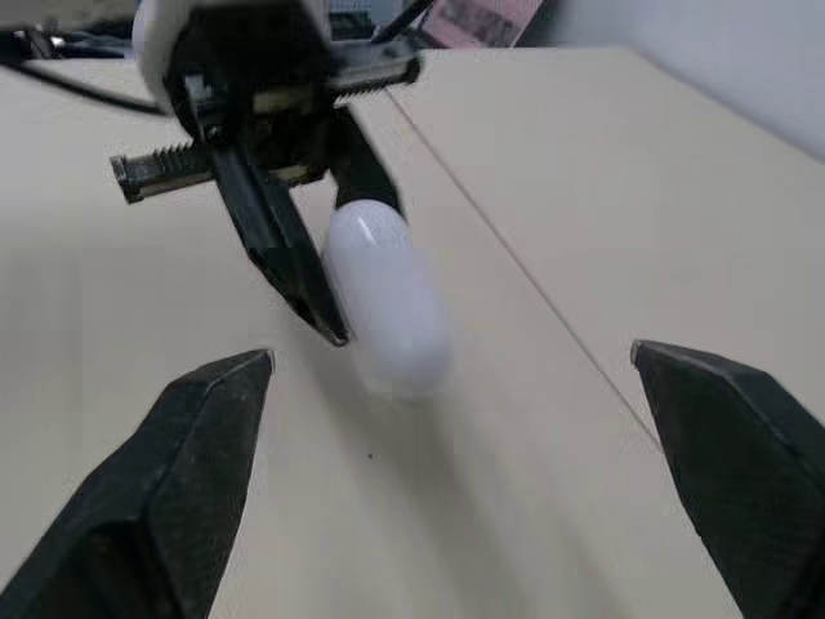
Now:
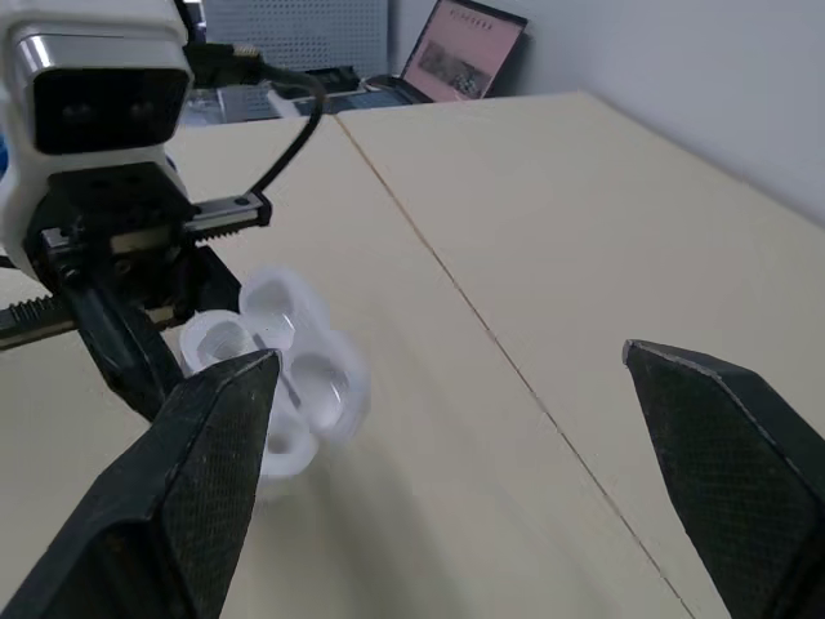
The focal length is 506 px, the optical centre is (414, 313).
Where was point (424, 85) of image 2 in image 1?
[446, 35]
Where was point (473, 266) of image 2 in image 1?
[525, 221]
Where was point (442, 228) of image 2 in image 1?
[487, 180]
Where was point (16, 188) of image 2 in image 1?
moved
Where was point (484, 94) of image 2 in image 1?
[513, 45]
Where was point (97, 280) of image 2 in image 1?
moved
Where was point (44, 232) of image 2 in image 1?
moved
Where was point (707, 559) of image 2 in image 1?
on the gripper
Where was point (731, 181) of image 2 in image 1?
[789, 147]
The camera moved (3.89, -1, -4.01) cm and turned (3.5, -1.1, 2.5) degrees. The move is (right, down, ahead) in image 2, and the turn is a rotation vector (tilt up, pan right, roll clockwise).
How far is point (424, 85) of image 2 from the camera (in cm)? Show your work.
In image 1: (446, 35)
Lens distortion: small
Corrected for the turn = (446, 35) rotated by (-3.5, 1.1, -2.5) degrees = (443, 72)
Disparity in x = 443 - 424 = 19 px
Pixels from centre = 443 - 414 = 29 px
Depth = (focal length · move right - pixels from centre · move ahead) / disparity = (506 · 3.89 - 29 · (-4.01)) / 19 = (1968.34 - (-116.29)) / 19 = 2084.63 / 19 = 109.7 cm
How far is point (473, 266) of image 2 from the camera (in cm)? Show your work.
In image 1: (525, 221)
Lens distortion: small
Corrected for the turn = (525, 221) rotated by (-3.5, 1.1, -2.5) degrees = (531, 247)
Disparity in x = 531 - 473 = 58 px
Pixels from centre = 531 - 414 = 117 px
Depth = (focal length · move right - pixels from centre · move ahead) / disparity = (506 · 3.89 - 117 · (-4.01)) / 58 = (1968.34 - (-469.17)) / 58 = 2437.51 / 58 = 42.0 cm
